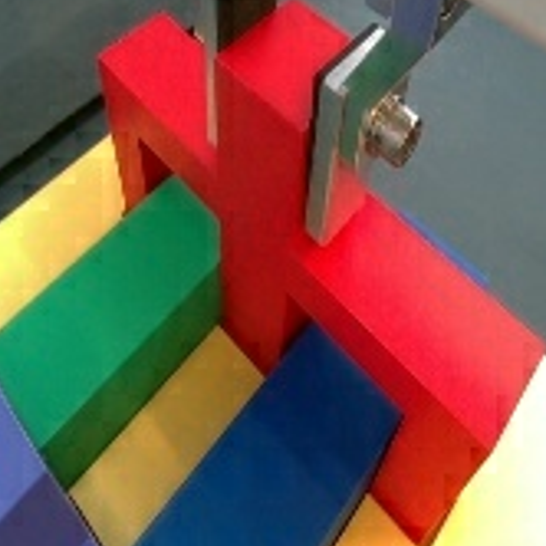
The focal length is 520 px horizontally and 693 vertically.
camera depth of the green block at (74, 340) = 167 mm
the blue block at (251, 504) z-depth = 146 mm
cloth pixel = no cloth in this image
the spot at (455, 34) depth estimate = 393 mm
